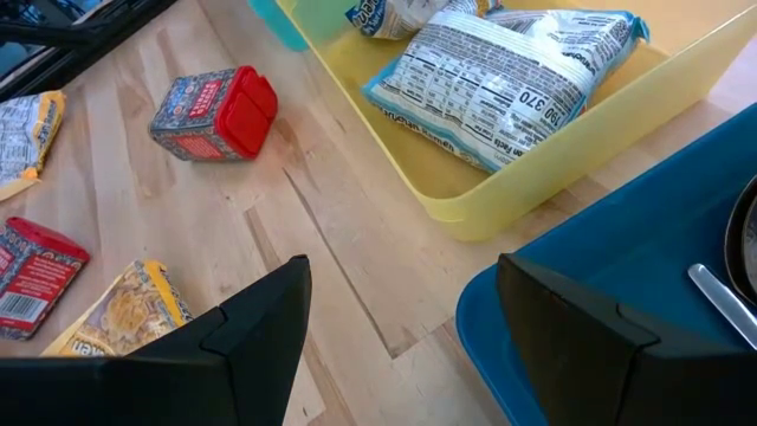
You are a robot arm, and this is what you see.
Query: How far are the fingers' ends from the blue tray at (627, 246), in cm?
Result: Roughly 12.7cm.
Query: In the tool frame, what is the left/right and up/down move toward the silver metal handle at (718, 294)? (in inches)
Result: You'd move 5.3in right and 1.3in down.
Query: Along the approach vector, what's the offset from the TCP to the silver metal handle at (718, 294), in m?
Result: That'd be 0.042m.
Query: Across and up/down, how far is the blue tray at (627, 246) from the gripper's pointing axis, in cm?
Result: Shift 10.7cm right and 2.3cm down.
